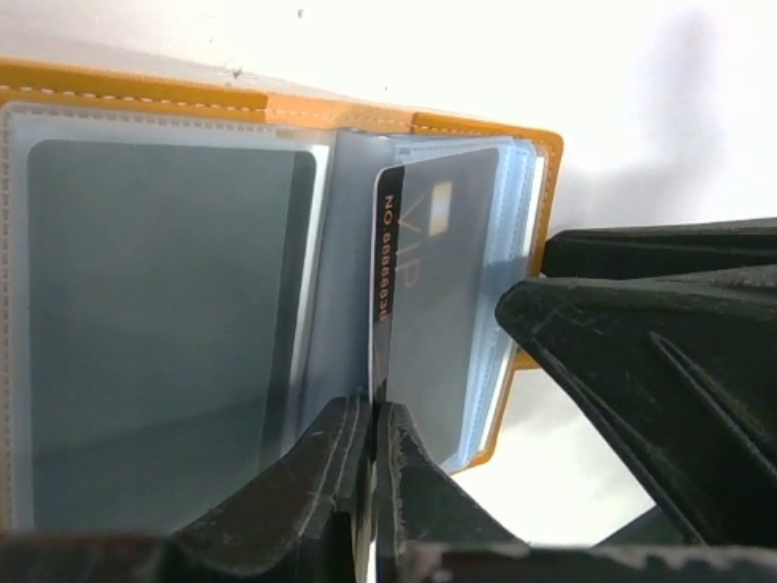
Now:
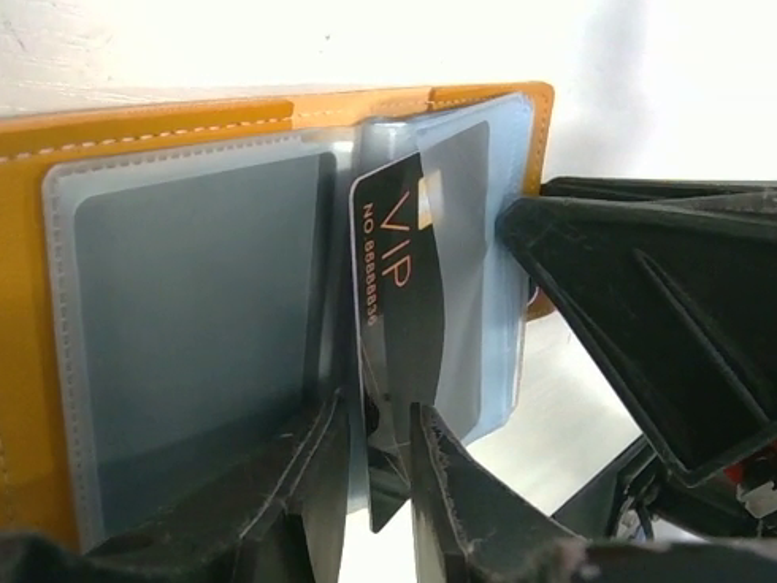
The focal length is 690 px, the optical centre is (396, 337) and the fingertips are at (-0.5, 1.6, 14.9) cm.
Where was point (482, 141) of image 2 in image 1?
[488, 170]
